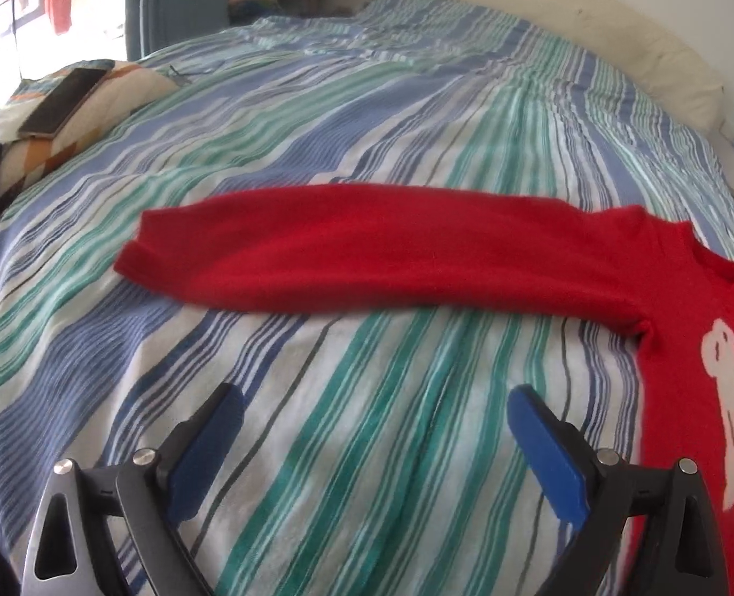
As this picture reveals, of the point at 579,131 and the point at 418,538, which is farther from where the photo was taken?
the point at 579,131

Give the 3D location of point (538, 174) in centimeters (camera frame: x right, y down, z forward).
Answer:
(16.2, -11.7, 26.8)

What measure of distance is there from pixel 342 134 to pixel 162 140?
0.178 m

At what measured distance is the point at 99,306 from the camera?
0.135 m

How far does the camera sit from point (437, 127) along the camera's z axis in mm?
297

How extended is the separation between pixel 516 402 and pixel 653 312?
167 mm

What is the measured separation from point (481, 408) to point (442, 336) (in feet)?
0.126

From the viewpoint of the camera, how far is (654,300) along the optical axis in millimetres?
177

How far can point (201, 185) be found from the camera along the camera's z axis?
0.676 ft

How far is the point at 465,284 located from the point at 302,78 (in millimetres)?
390

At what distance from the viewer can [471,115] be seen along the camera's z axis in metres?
0.338

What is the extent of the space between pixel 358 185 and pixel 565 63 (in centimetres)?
127.6

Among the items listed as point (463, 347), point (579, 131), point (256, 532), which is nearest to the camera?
point (256, 532)

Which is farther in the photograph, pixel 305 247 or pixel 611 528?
pixel 305 247

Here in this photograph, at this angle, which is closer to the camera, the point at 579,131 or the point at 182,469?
the point at 182,469

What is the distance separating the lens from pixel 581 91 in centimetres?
76.1

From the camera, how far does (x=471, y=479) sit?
0.360 feet

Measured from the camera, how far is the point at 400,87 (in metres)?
0.374

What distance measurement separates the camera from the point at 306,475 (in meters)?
0.108

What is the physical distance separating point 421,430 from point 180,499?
9.2 centimetres

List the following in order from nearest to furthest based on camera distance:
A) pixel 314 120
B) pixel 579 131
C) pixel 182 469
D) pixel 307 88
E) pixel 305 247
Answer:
pixel 182 469
pixel 305 247
pixel 314 120
pixel 307 88
pixel 579 131

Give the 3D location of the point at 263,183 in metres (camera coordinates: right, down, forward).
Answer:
(-0.072, -0.079, 0.212)

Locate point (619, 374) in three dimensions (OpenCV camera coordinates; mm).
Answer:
(146, 45, 147)
